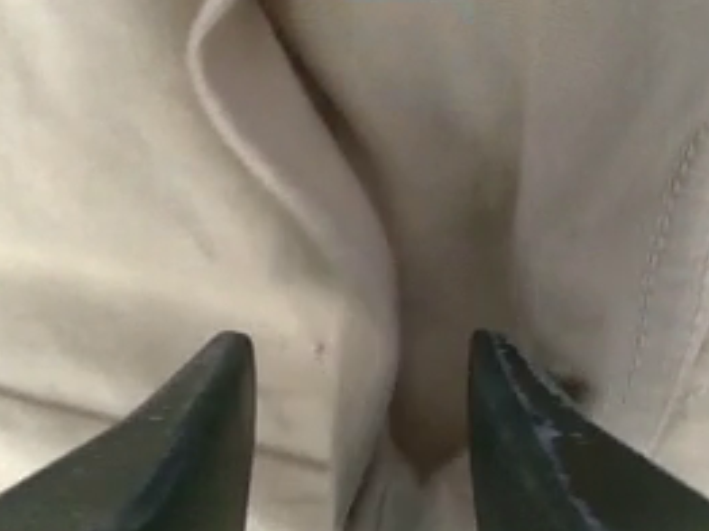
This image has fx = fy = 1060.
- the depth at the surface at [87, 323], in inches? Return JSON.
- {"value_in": 7.1}
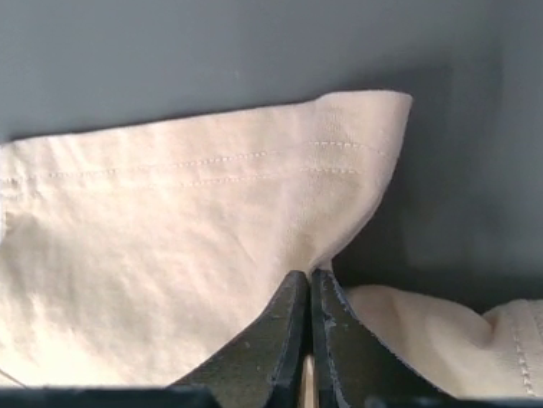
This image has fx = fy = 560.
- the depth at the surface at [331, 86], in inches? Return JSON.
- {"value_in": 6.4}
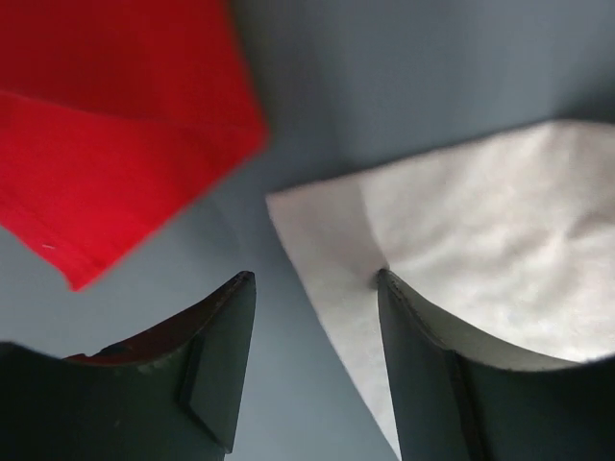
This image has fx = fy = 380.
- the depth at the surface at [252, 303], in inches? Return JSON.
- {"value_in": 5.6}
